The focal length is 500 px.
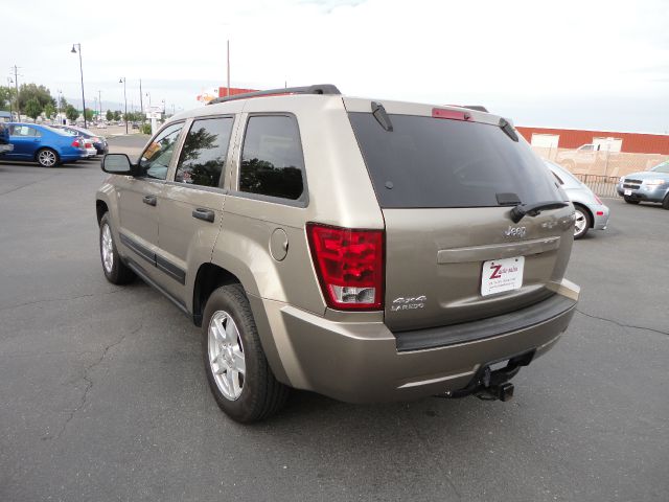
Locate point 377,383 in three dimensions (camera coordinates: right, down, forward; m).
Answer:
(0.19, 0.59, 2.22)

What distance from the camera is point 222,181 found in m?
3.02

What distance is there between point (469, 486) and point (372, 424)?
684 mm

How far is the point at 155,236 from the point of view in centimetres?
388

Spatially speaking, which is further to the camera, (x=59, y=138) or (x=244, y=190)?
(x=59, y=138)

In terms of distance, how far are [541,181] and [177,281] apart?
97.9 inches

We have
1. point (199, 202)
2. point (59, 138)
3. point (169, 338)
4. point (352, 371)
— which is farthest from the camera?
point (59, 138)

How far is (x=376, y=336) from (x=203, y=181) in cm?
172

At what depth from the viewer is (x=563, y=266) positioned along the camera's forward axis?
3.03 m

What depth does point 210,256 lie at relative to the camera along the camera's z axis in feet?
9.61

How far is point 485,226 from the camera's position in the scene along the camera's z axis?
2422 mm

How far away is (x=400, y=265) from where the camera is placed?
2203mm

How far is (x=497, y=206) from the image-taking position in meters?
2.53

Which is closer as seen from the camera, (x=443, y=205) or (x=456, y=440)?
(x=443, y=205)

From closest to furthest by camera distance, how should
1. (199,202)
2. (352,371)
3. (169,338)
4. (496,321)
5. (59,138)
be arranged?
(352,371)
(496,321)
(199,202)
(169,338)
(59,138)

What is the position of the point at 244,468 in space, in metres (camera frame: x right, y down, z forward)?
(-0.46, 1.09, 2.51)

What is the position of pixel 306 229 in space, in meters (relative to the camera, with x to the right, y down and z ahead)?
(-0.13, -0.10, 2.26)

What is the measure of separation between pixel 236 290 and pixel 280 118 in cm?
98

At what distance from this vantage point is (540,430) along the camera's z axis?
2.98 metres

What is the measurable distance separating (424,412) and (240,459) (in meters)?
1.18

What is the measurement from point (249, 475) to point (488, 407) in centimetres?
161

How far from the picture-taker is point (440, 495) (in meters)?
2.38

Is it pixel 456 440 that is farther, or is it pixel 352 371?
pixel 456 440
